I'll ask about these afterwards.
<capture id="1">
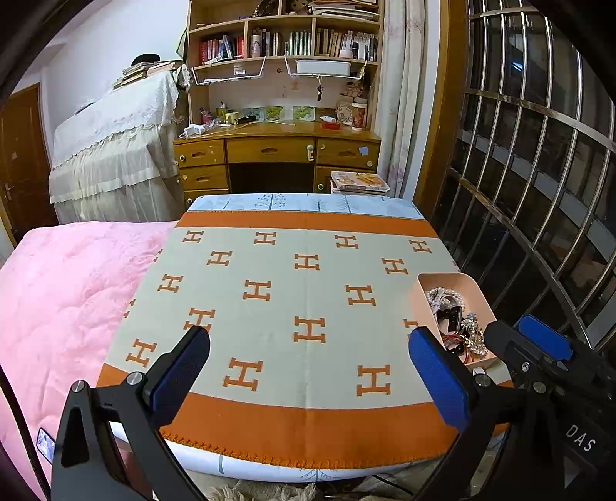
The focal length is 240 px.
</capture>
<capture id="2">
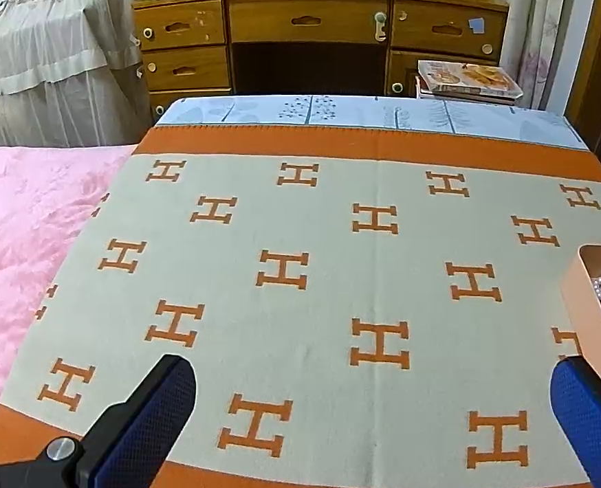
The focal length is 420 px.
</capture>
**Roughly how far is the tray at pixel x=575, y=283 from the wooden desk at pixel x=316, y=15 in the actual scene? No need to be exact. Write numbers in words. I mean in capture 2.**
One thousand eighty-three millimetres

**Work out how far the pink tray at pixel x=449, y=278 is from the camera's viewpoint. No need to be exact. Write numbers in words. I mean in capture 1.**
Three hundred seventy-two millimetres

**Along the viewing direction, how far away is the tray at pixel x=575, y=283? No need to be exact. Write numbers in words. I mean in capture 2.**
Three hundred eleven millimetres

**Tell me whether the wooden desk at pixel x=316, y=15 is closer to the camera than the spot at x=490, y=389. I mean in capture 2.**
No

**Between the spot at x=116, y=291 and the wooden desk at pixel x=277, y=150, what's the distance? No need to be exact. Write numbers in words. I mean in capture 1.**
One thousand eight millimetres

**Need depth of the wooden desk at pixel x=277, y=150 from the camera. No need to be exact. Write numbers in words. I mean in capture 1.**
One thousand one hundred fifty-eight millimetres

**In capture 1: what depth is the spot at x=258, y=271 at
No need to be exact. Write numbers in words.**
Four hundred twenty-six millimetres

